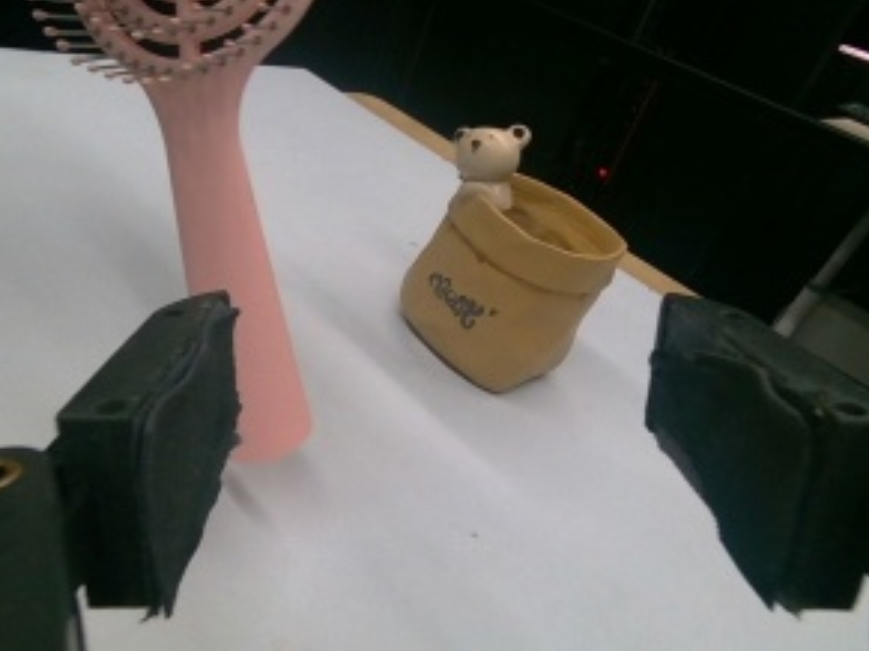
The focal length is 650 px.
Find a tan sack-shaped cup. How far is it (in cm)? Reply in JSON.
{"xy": [509, 276], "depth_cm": 26.7}
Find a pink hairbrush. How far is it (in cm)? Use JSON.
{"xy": [189, 1], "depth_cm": 16.4}
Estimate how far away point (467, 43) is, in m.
1.574
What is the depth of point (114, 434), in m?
0.064
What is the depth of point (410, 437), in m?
0.255
